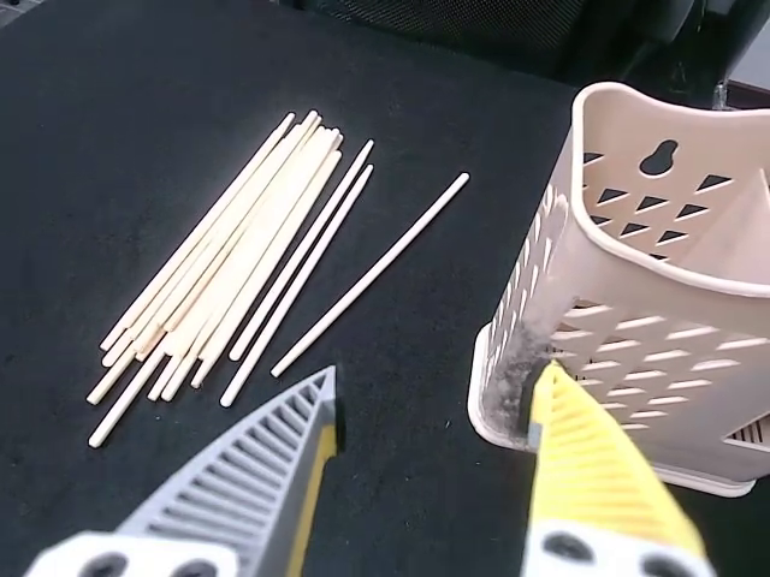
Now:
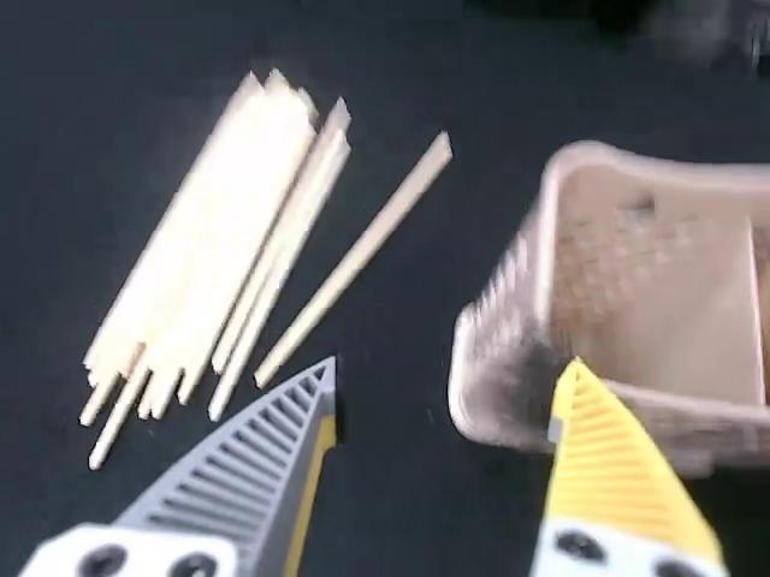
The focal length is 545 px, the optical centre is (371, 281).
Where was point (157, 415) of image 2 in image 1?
[167, 397]
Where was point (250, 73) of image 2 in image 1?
[290, 114]
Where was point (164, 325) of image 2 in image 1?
[186, 314]
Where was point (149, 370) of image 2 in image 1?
[166, 355]
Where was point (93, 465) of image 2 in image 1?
[94, 443]
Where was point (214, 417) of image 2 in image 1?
[226, 404]
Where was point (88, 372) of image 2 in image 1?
[104, 353]
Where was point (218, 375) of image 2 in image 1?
[236, 363]
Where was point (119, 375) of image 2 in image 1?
[135, 358]
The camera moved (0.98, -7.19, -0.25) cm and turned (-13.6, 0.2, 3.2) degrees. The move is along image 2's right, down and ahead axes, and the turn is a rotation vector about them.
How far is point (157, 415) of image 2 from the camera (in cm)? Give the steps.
In image 1: (167, 397)
Lens distortion: small
With the camera's turn undone = (167, 397) rotated by (13.6, -0.2, -3.2) degrees = (173, 277)
Parallax in y = 277 - 415 = -138 px
Pixels from centre = 277 - 281 = -4 px
Depth = (focal length * move down - pixels from centre * move ahead) / parallax = (545 * (-7.19) - (-4) * (-0.25)) / (-138) = (-3918.55 - 1) / (-138) = -3919.55 / (-138) = 28.4 cm
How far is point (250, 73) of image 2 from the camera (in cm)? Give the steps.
In image 1: (290, 114)
Lens distortion: small
With the camera's turn undone = (290, 114) rotated by (13.6, -0.2, -3.2) degrees = (265, -36)
Parallax in y = -36 - 73 = -109 px
Pixels from centre = -36 - 281 = -317 px
Depth = (focal length * move down - pixels from centre * move ahead) / parallax = (545 * (-7.19) - (-317) * (-0.25)) / (-109) = (-3918.55 - 79.25) / (-109) = -3997.8 / (-109) = 36.7 cm
